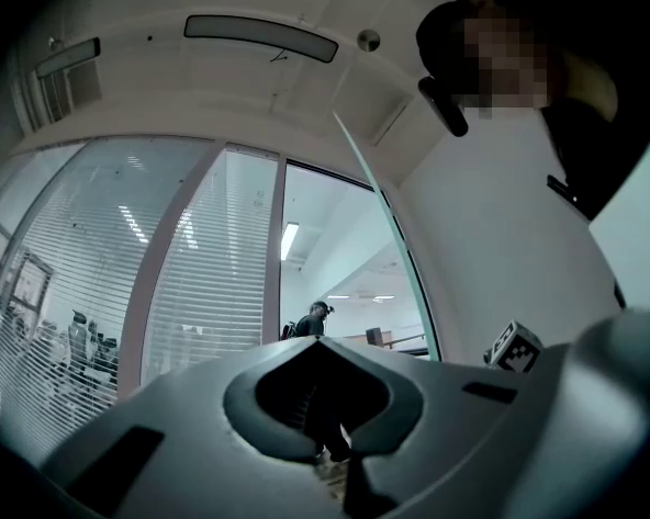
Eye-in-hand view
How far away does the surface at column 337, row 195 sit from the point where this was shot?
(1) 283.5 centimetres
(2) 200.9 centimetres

(1)

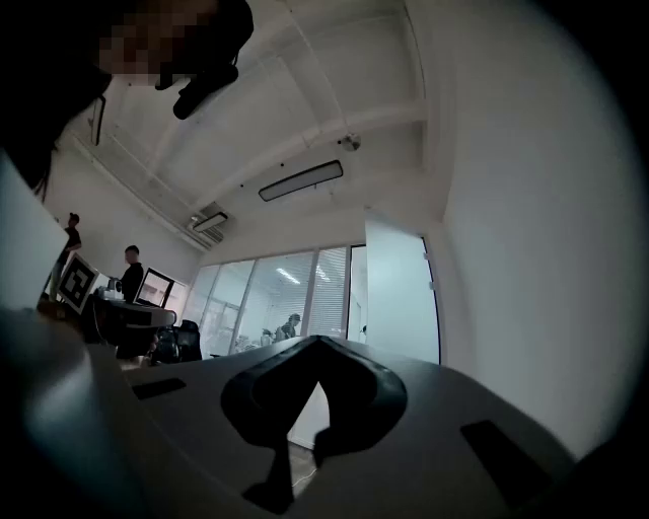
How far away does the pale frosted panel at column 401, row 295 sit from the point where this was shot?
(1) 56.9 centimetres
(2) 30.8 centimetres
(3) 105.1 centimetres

(3)

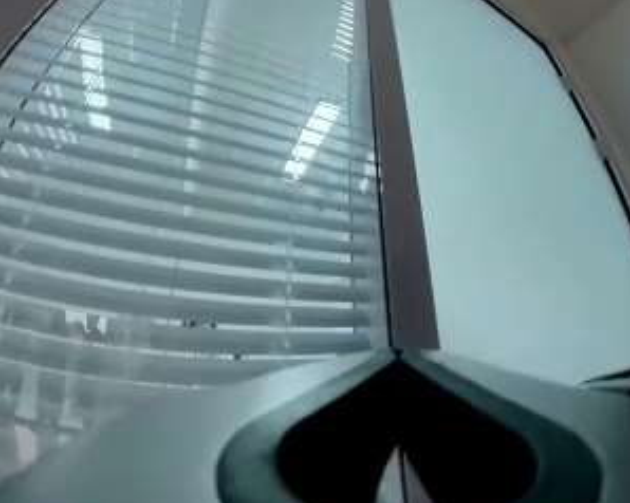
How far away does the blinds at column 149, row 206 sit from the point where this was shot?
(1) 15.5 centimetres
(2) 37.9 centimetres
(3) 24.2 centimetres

(3)

